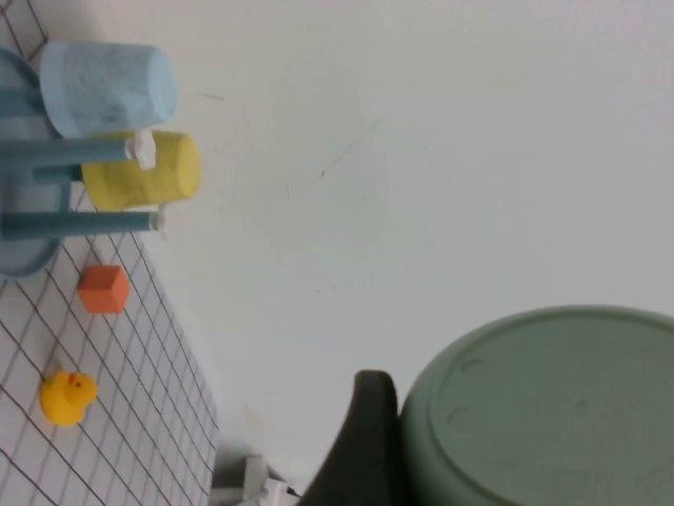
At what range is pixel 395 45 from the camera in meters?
0.633

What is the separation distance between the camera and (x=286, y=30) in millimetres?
630

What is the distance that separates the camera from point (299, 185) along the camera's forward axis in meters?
0.752

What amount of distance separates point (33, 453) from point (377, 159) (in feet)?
1.458

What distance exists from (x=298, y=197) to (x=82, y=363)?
298mm

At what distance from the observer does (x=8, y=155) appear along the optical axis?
0.534 meters

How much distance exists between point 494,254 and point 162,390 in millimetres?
469

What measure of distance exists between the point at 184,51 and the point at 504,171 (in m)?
0.364

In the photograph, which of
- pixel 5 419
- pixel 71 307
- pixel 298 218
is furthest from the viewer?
pixel 298 218

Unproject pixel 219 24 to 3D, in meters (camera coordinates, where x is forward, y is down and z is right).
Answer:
(0.633, -0.231, -0.119)

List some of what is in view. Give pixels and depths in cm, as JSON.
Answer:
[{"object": "orange block", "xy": [103, 288], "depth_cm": 64.3}, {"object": "cup stand", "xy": [16, 258], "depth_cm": 55.1}, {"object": "yellow duck", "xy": [68, 396], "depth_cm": 57.0}]

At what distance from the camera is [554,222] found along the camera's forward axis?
0.754 metres

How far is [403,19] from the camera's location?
2.019 feet

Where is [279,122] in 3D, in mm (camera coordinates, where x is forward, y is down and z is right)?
(699, -149, -67)

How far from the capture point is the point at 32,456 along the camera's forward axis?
551 millimetres

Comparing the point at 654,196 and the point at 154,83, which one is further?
the point at 654,196

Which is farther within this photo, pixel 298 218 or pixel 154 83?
pixel 298 218

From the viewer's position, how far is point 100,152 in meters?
0.497
